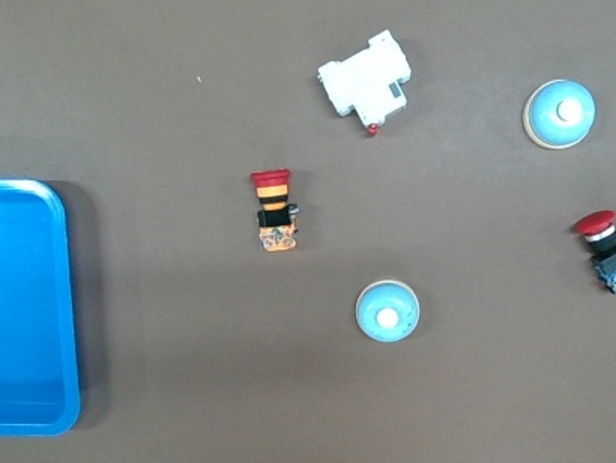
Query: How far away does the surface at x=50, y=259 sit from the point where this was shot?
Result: 627 mm.
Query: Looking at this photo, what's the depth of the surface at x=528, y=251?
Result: 560 mm.
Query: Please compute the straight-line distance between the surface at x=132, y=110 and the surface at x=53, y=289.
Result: 203 mm.
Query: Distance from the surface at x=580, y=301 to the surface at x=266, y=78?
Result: 381 mm.
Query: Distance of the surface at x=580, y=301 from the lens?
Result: 556 mm.
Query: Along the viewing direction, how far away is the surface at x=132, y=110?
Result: 606 mm.
